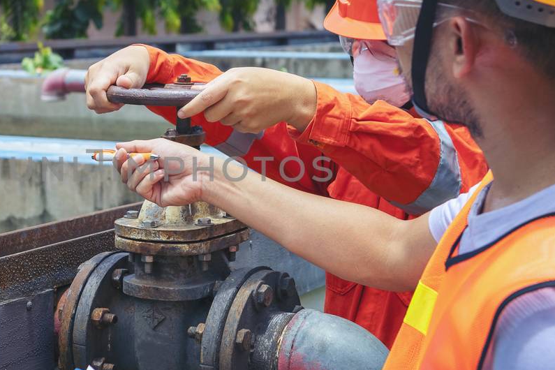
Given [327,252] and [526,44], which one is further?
[327,252]

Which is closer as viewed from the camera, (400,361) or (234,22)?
(400,361)

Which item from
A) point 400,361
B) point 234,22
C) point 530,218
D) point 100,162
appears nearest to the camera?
point 530,218

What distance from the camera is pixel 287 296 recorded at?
6.34 feet

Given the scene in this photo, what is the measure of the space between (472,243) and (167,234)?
74cm

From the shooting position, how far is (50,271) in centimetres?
197

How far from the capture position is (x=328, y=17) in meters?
2.39

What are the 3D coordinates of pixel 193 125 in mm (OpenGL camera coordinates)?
(-169, 120, -2123)

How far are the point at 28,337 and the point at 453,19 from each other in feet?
3.61

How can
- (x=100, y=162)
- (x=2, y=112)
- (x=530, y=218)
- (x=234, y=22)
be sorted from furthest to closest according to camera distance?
(x=234, y=22)
(x=2, y=112)
(x=100, y=162)
(x=530, y=218)

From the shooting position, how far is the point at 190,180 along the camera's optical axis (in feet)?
5.71

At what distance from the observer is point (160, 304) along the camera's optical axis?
6.09 feet

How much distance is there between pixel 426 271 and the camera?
1346mm

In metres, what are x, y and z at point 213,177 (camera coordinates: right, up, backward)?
(-0.11, 0.01, -1.75)

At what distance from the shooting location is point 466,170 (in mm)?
2231

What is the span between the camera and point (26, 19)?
53.8ft

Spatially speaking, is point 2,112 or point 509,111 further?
point 2,112

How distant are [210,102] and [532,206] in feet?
2.51

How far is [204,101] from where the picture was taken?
1769mm

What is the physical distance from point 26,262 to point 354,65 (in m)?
0.87

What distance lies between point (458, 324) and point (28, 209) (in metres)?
2.45

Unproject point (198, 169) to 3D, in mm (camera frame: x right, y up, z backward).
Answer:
(-131, 26, -1757)

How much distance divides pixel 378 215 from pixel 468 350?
71cm
